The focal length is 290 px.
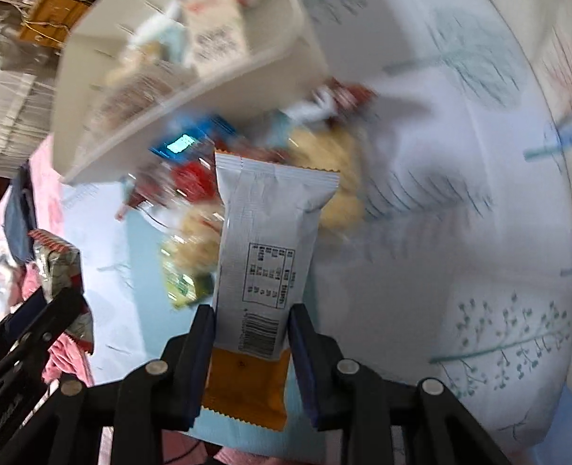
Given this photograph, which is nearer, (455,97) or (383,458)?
(383,458)

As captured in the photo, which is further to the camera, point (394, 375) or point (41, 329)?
point (394, 375)

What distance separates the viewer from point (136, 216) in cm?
29.4

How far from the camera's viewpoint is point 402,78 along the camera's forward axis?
179 millimetres

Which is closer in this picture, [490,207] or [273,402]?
[273,402]

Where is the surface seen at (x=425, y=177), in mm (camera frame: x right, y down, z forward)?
(95, -37, 178)

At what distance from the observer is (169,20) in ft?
0.80

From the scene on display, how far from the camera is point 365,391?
0.07m

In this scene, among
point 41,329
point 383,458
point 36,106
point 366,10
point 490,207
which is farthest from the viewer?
point 36,106

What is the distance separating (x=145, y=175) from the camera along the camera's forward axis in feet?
0.82

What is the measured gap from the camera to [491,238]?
0.16 meters

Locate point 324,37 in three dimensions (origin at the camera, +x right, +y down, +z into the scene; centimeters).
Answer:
(3.7, -16.1, 19.9)

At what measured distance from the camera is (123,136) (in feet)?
0.60

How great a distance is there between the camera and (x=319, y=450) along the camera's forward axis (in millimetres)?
210

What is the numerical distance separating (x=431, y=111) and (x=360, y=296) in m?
0.14

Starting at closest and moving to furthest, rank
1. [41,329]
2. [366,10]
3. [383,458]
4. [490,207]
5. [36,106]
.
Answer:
[383,458] → [41,329] → [490,207] → [366,10] → [36,106]

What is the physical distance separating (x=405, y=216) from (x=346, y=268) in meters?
0.06

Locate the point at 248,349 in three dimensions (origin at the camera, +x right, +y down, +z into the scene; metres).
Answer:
(-0.015, 0.049, 0.115)

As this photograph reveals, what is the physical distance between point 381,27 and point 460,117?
95 mm

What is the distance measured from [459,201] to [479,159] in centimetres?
3.3

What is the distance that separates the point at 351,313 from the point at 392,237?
6.1cm

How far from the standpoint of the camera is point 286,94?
0.19m

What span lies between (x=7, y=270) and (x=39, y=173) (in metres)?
0.46
